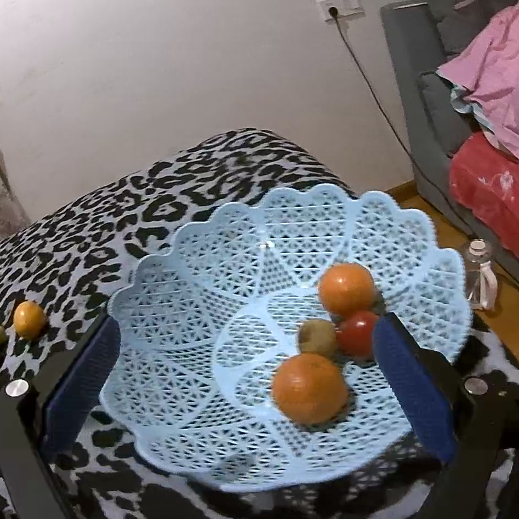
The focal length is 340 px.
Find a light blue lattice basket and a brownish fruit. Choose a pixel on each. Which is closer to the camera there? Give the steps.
Light blue lattice basket: pixel (192, 250), depth: about 26.7 cm
Brownish fruit: pixel (316, 336), depth: about 18.2 cm
Compare the depths: 18.2 < 26.7
Answer: brownish fruit
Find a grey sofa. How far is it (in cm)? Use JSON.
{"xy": [422, 47], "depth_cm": 104.4}
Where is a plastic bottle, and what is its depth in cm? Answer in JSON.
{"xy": [479, 272], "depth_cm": 79.7}
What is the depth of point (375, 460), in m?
0.13
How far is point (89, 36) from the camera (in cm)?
102.0
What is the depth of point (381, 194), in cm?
21.7
